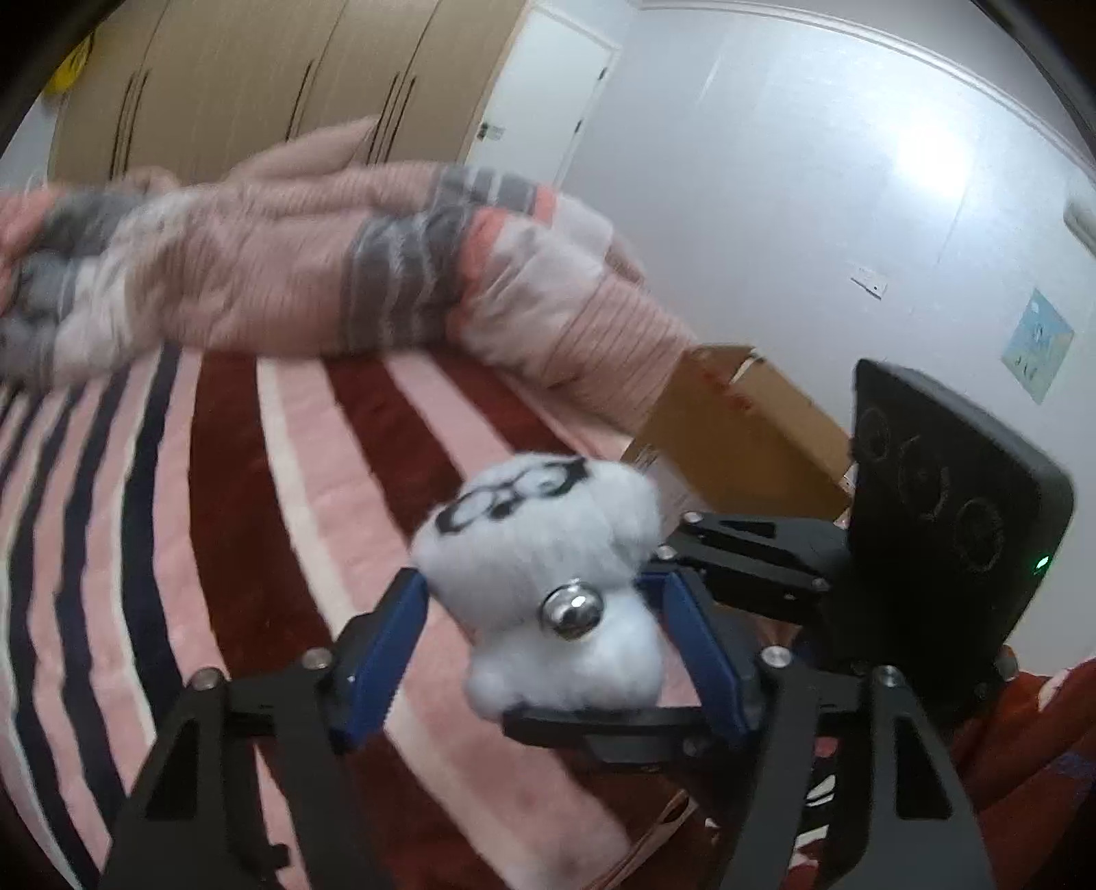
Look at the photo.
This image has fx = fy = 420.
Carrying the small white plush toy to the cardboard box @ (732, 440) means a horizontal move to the right in the frame.
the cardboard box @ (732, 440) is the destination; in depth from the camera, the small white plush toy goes farther
